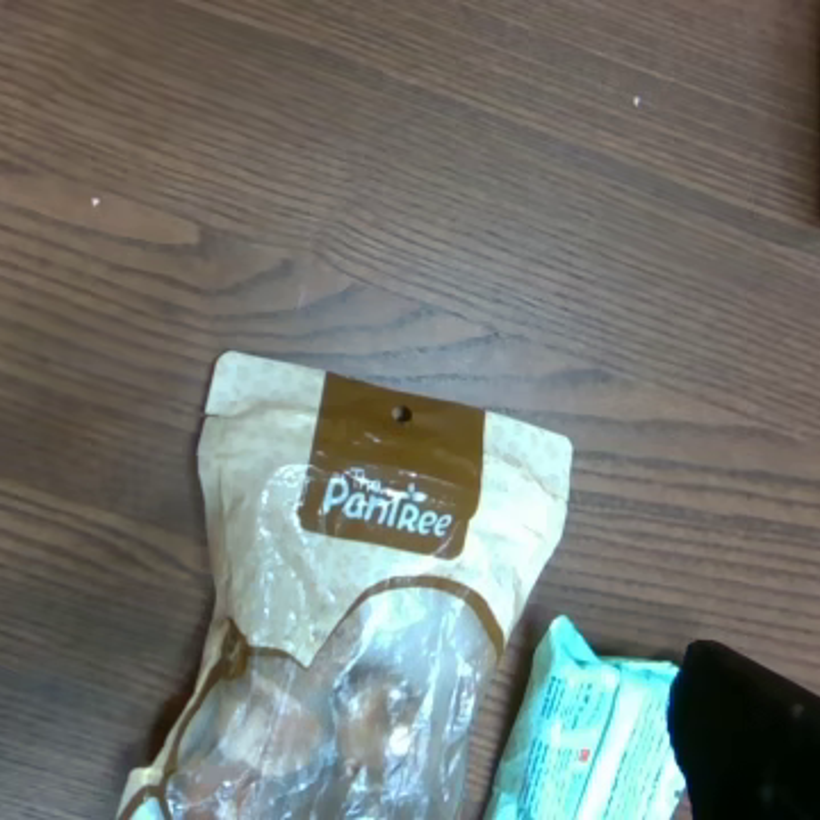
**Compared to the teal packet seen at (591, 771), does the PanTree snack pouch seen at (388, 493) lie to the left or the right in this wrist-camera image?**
left

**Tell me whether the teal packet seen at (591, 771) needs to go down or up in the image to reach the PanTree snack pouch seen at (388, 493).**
up

